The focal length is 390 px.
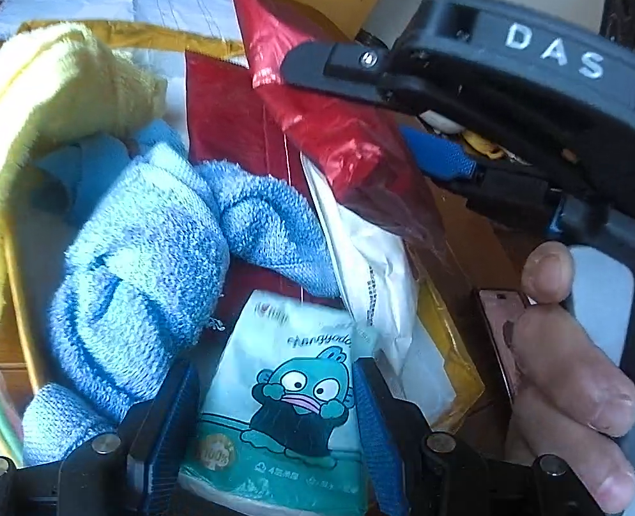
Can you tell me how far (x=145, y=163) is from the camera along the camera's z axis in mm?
142

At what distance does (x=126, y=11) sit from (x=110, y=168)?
0.272 m

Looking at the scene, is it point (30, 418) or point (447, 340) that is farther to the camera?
point (447, 340)

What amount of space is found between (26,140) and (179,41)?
0.607ft

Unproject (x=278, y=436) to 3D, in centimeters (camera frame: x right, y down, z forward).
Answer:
(-1.0, 4.8, 9.9)

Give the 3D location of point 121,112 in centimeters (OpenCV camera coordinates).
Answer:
(-9.0, -6.9, 15.9)

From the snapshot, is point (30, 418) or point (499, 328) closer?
point (30, 418)

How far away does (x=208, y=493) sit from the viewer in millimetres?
87

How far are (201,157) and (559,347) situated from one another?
16.1cm

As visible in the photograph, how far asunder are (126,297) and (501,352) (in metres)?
0.243

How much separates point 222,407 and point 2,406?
0.252ft

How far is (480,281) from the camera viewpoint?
0.315 m

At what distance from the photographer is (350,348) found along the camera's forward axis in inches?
4.92

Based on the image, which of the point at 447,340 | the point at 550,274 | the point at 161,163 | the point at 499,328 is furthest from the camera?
the point at 499,328

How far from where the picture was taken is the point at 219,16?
15.37 inches

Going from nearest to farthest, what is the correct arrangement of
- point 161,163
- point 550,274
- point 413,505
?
1. point 413,505
2. point 550,274
3. point 161,163

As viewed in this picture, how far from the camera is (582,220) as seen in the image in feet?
0.308

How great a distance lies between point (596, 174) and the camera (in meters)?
0.072

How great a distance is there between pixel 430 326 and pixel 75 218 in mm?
183

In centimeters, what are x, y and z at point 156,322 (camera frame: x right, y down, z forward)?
(-4.7, 1.9, 10.7)

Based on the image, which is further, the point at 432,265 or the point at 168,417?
the point at 432,265

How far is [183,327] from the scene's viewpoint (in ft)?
0.382

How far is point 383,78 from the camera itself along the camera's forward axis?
96 mm
